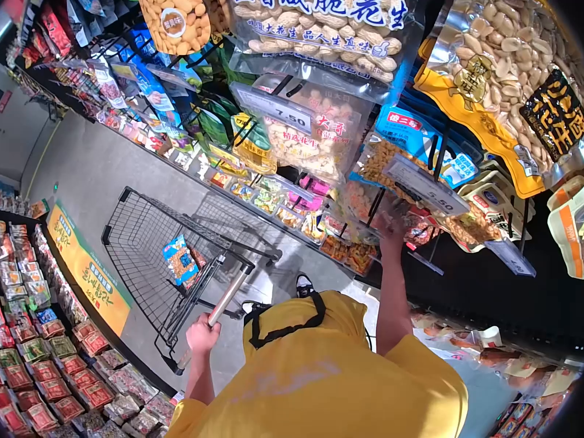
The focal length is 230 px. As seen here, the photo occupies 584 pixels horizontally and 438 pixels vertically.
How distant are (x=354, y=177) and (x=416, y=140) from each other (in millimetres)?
178

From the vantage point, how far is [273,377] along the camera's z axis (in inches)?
10.70

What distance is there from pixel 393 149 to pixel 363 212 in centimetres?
31.9

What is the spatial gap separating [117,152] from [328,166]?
7.024 feet

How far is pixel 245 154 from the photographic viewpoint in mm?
723

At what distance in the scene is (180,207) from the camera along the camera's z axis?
1495 millimetres

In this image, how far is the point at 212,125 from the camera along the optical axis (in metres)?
0.639

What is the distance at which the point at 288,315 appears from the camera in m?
0.505

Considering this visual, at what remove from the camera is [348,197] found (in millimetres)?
650

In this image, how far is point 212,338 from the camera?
52.3cm

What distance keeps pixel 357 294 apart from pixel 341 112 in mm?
1256

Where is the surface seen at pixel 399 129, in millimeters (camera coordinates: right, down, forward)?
(153, -124, 272)

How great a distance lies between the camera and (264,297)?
4.590 ft

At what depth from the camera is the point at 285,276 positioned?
4.618ft

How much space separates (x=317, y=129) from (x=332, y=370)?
358mm

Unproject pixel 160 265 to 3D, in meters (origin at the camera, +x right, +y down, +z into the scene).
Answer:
(-0.702, 0.255, 1.040)

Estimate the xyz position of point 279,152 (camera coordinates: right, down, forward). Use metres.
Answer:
(-0.023, -0.133, 0.437)
